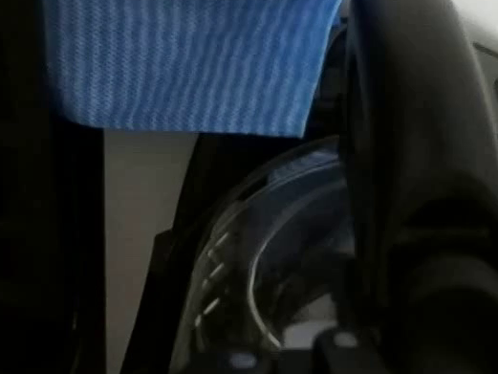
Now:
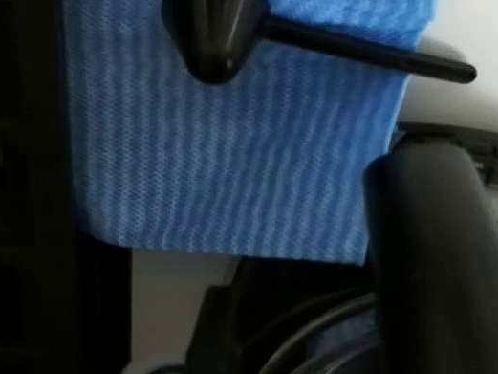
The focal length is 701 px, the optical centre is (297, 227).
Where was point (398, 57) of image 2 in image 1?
out of view
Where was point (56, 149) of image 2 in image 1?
[32, 32]
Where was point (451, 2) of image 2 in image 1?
out of view
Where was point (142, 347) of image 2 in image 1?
[115, 230]
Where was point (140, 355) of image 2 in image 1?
[113, 236]
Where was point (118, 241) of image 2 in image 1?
[89, 122]
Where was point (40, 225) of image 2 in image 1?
[18, 104]
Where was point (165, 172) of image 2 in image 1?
[131, 58]
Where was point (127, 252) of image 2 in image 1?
[99, 135]
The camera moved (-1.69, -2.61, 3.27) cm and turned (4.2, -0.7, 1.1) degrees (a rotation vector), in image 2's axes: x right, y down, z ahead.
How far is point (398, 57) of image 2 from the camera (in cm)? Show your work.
Same point in image 1: out of view, so can't triangulate
Depth by eye ≈ 24.4 cm
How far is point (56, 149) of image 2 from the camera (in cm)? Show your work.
Same point in image 1: (32, 32)
Lens distortion: small
With the camera's turn undone = (32, 32) rotated by (-4.2, 0.7, -1.1) degrees = (43, 92)
Shift in y = 92 − 149 = -57 px
Pixels from centre = 92 − 227 = -135 px
Depth = (focal length × move down − pixels from centre × move ahead) ÷ shift = (701 × (-2.61) − (-135) × 3.27) ÷ (-57) = (-1829.61 − (-441.45)) ÷ (-57) = -1388.16 ÷ (-57) = 24.4 cm
